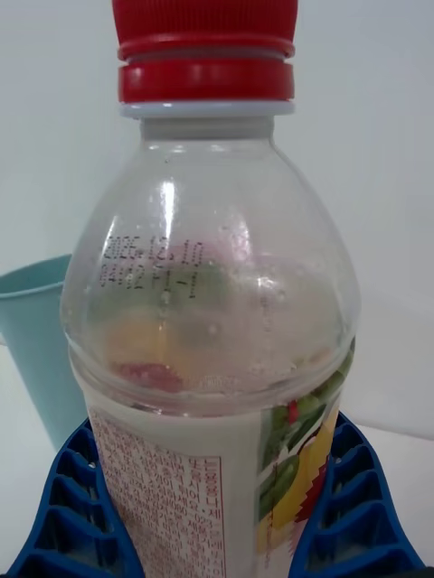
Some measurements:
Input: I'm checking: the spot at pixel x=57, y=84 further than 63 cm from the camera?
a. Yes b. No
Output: b
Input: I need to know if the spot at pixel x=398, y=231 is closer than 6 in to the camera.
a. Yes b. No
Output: b
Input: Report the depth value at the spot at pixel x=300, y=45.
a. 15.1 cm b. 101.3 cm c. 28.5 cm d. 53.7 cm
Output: c
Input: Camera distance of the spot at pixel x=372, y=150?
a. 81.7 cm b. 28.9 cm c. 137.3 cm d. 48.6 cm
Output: b
